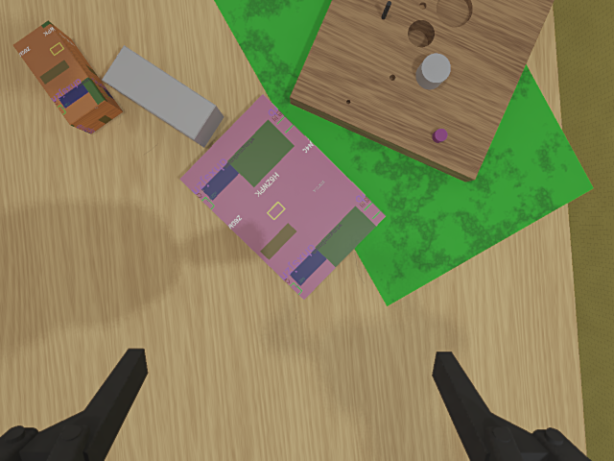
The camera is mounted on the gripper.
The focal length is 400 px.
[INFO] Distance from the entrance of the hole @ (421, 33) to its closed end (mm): 20
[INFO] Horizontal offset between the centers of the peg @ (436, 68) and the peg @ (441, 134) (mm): 61
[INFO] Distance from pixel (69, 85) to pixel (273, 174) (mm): 208
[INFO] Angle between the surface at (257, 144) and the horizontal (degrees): 0
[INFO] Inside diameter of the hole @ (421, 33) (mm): 27
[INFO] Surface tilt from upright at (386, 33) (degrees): 90
